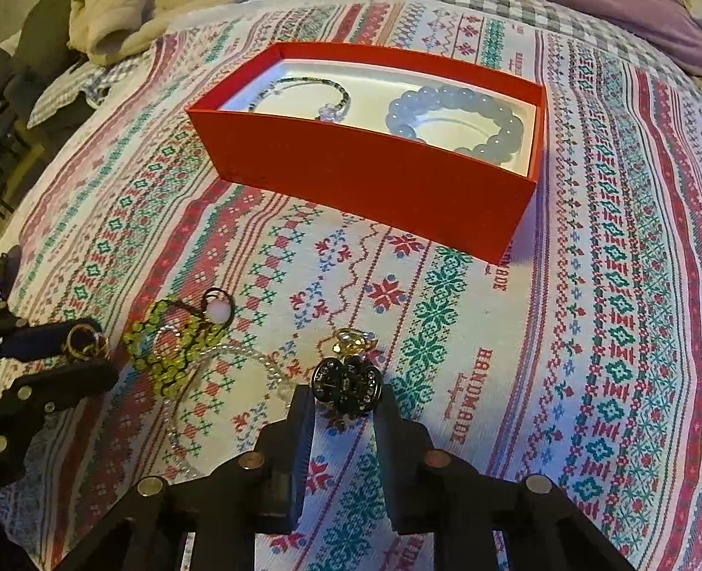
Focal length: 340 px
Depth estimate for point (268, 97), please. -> About 18.5cm
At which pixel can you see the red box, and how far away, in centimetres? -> (367, 180), 15.0cm
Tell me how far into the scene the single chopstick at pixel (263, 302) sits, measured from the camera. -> Can't see any single chopstick
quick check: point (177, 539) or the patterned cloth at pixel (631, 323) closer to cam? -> Point (177, 539)
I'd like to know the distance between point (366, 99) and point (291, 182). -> About 6.4cm
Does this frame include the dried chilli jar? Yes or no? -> No
